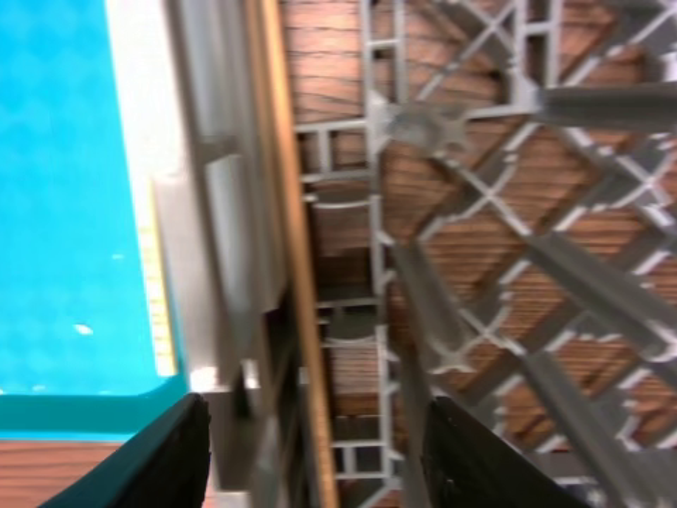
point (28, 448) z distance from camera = 23.8 cm
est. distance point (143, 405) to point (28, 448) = 8.0 cm
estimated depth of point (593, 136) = 17.5 cm
